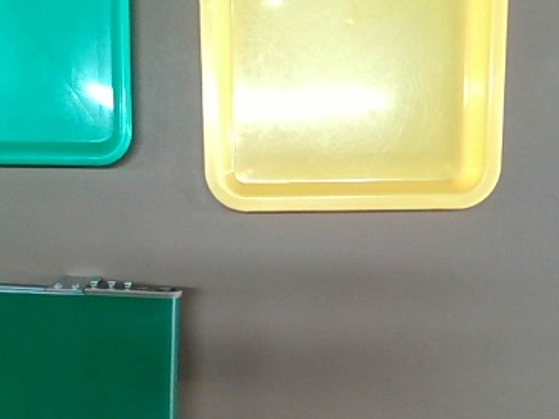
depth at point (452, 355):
57 cm.
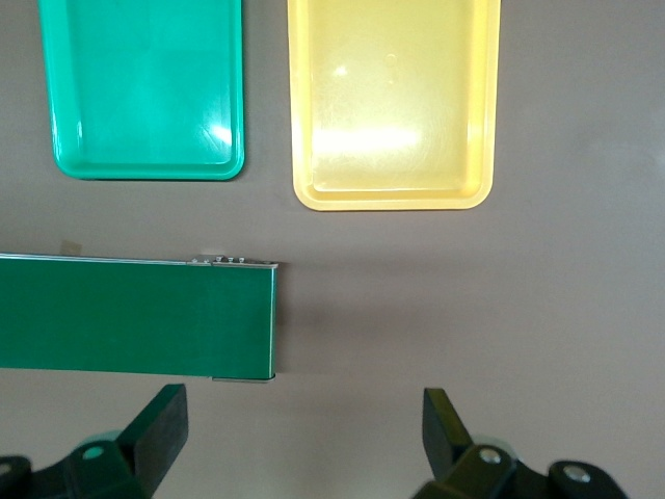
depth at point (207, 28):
52 cm.
